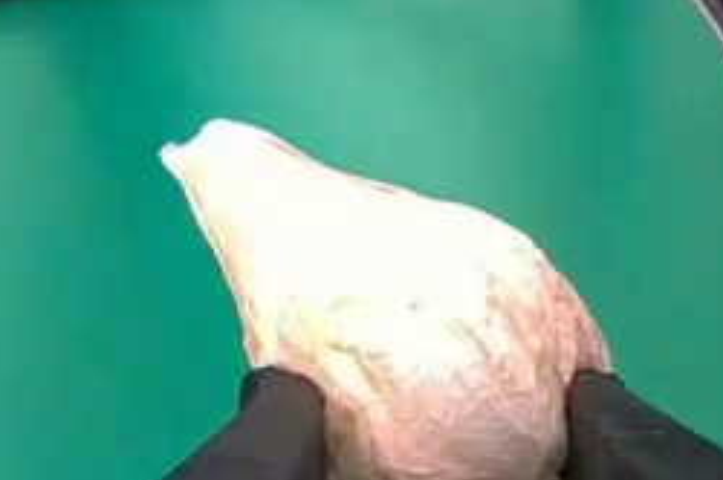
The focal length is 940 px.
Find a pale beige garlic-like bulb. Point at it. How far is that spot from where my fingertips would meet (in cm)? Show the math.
Where the fingertips would meet: at (442, 410), depth ≈ 11.0 cm
Pale beige garlic-like bulb: at (409, 305), depth ≈ 10.3 cm
Forward = object depth - fingertip depth = 10.3 - 11.0 = -0.7 cm
Right of the fingertips ≈ -0.4 cm
Down from the fingertips ≈ -1.3 cm
Straight-line distance = sqrt(forward^2 + right^2 + down^2) = sqrt((-0.7)^2 + (-0.4)^2 + (-1.3)^2) = 1.5 cm
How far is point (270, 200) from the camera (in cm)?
12.3
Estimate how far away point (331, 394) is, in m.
0.101
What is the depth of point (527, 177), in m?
0.424
